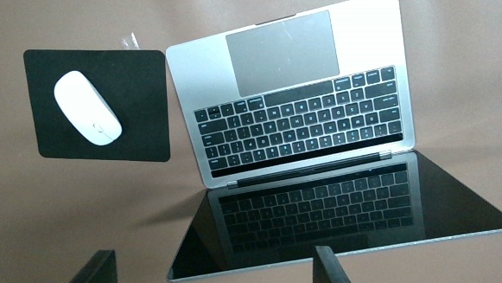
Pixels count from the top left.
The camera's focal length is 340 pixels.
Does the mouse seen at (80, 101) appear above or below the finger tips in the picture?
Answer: The mouse seen at (80, 101) appears above the finger tips in the picture.
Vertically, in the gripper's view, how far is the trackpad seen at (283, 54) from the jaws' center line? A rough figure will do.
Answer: Viewed through the wrist-mounted camera, the trackpad seen at (283, 54) is displaced vertically from the gripper's boresight by 0.14 meters up.
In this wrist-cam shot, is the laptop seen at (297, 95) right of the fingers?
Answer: Yes.
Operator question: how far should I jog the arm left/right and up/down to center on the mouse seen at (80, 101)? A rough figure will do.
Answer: The sideways and vertical offset from the gripper's axis to the mouse seen at (80, 101) is 0.21 meters left and 0.07 meters up.
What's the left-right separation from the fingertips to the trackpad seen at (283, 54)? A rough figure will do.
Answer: The left/right displacement of the trackpad seen at (283, 54) relative to the tool tip is 0.07 meters right.
